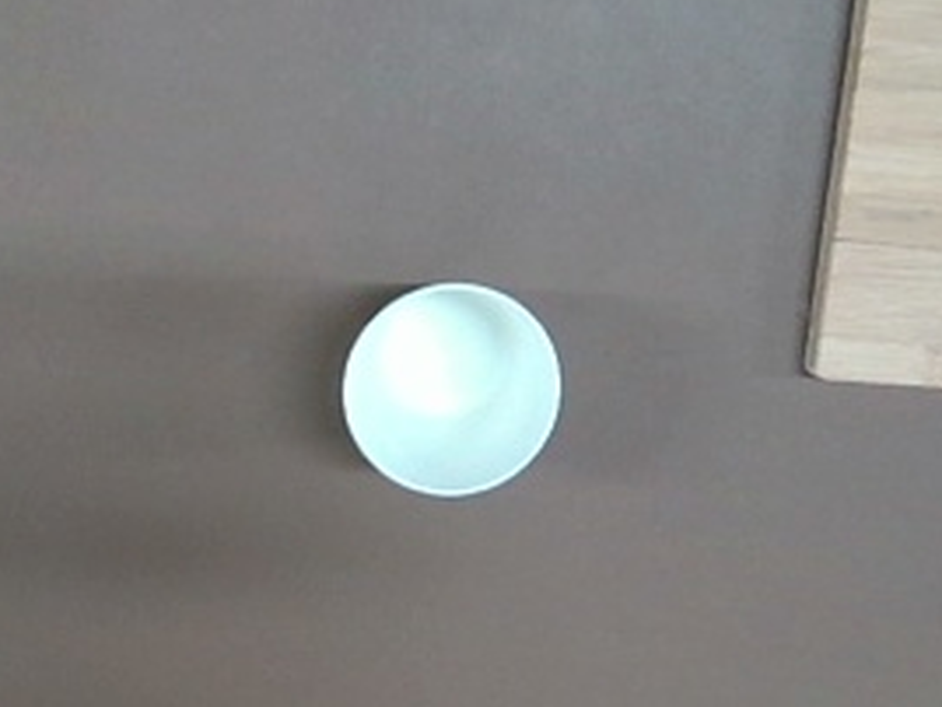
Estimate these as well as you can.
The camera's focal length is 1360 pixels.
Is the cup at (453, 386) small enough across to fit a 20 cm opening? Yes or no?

Yes

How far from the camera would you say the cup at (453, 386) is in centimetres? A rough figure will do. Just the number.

55

